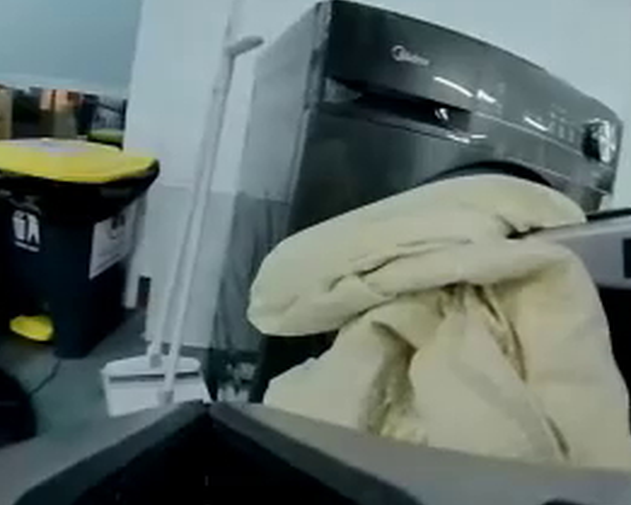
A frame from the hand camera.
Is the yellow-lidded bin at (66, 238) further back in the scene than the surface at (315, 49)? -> Yes.
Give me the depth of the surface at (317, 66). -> Around 15.5 in.
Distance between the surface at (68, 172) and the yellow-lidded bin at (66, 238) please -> Around 6.8 in.
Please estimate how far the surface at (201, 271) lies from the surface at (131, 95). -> Around 22.7 in.
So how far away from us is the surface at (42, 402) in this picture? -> Around 26.3 in.
